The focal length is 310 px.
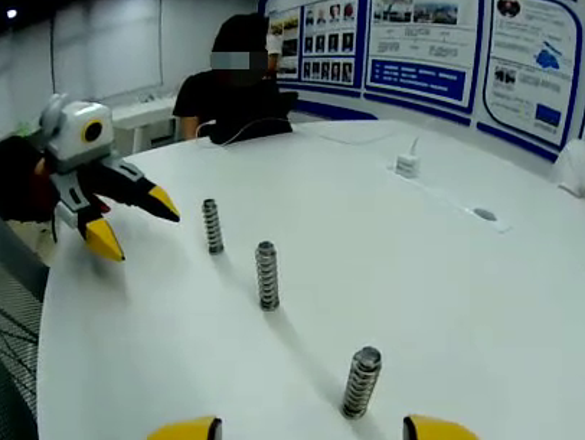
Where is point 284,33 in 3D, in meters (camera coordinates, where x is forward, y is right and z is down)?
(3.633, -0.151, -2.584)

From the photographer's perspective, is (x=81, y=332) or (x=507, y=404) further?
(x=81, y=332)

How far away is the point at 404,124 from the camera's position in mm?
1114

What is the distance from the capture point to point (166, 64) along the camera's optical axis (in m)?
3.744

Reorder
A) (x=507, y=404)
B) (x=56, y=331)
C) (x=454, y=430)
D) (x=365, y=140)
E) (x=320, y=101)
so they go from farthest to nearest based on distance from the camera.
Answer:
(x=320, y=101) > (x=365, y=140) > (x=56, y=331) > (x=507, y=404) > (x=454, y=430)

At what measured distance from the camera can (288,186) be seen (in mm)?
470

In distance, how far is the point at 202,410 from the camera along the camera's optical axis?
15.7 centimetres

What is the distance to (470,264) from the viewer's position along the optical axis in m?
0.295

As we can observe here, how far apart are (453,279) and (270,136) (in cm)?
64.0

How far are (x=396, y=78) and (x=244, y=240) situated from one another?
2.613 meters

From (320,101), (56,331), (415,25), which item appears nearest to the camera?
(56,331)

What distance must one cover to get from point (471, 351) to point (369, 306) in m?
0.095

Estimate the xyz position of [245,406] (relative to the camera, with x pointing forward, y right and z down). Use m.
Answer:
(0.161, -0.031, 0.113)

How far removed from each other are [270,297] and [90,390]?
162 mm

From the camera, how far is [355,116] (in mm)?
2986

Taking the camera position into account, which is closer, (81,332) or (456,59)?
(81,332)

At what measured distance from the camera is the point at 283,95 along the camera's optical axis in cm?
77.8

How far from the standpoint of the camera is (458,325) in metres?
0.218

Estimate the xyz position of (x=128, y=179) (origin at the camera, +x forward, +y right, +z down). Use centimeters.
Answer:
(30.2, -18.0, -5.2)

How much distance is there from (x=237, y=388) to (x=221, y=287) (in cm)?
10.6

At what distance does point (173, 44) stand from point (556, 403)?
488.5 centimetres

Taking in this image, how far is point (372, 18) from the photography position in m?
2.373

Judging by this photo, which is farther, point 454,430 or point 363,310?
point 363,310
